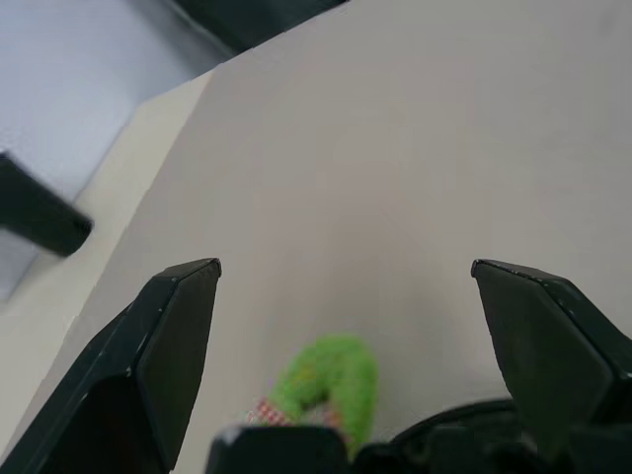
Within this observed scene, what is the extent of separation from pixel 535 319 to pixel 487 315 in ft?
0.074

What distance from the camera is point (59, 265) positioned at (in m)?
0.471

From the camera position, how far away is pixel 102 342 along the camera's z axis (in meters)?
0.063

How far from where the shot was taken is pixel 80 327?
358mm

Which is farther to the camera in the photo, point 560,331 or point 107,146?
point 107,146

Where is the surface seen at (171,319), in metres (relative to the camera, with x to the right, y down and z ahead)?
(-0.026, 0.014, 0.069)

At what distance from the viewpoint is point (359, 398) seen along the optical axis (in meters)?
0.156

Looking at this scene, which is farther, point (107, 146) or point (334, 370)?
point (107, 146)

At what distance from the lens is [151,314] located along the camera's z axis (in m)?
0.067

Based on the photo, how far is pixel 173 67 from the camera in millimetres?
782

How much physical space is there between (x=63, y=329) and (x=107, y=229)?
0.429 feet

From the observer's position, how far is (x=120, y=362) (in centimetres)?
5.9

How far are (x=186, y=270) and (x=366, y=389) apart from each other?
106mm

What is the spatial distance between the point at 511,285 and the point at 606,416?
3.1 cm

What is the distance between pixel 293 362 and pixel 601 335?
13.7 centimetres

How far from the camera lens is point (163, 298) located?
2.77 inches

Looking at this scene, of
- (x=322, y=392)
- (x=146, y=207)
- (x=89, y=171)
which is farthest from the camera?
(x=89, y=171)

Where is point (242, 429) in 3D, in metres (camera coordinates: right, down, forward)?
(-0.010, 0.025, 0.051)

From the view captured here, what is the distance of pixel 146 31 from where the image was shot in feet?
2.454

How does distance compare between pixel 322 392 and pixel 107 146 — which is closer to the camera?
pixel 322 392

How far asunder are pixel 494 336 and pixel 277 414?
0.324 feet

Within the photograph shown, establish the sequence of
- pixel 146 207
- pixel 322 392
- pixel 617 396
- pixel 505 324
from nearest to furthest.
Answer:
pixel 617 396
pixel 505 324
pixel 322 392
pixel 146 207

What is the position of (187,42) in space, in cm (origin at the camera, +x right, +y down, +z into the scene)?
(-27.0, -41.3, 80.9)
